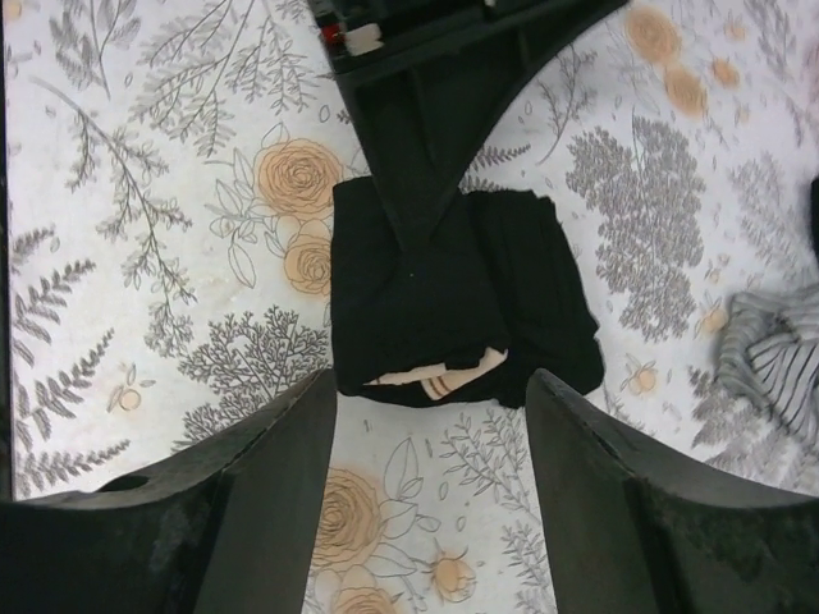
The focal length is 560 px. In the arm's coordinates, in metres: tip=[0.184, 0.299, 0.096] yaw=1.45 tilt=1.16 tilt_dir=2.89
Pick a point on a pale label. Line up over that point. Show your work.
Pale label: at (447, 379)
Going straight down, the gripper lands at: (370, 412)
Gap right in the picture: about 0.027 m
Gap up in the picture: about 0.011 m
Picture right, in the arm's axes = (cos(yaw), sin(yaw)) = (cos(1.45), sin(1.45)) = (0.121, 0.993)
Picture up, in the arm's axes = (-sin(yaw), cos(yaw)) = (-0.993, 0.121)
Move = gap right * picture right + gap up * picture up = 0.027 * (0.121, 0.993) + 0.011 * (-0.993, 0.121) = (-0.008, 0.028) m
Target = tip + move = (0.184, 0.299) + (-0.008, 0.028) = (0.176, 0.327) m
Distance to move = sqrt((-0.008)^2 + 0.028^2) = 0.029 m
Already lined up (within 0.02 m)? 0.029 >= 0.02, so no
